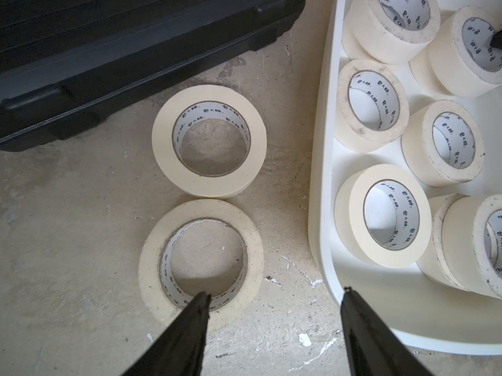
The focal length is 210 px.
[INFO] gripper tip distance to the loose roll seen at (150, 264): 0.15 m
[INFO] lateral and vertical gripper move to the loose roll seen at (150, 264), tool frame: 0.12 m left; 0.06 m down
